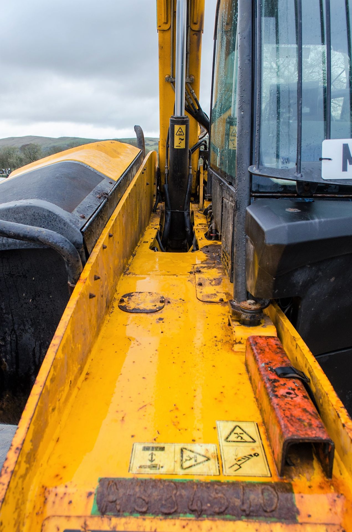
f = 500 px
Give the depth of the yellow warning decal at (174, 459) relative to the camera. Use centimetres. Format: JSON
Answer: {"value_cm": 68.6}
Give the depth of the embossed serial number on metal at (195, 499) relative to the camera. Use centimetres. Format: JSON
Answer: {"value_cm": 64.9}
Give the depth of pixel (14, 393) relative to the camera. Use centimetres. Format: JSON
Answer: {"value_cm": 100.0}
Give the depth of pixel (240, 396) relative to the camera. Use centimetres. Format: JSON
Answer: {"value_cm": 78.0}
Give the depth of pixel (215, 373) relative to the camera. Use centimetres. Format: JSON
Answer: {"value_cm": 82.4}
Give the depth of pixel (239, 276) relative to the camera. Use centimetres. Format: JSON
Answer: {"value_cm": 90.4}
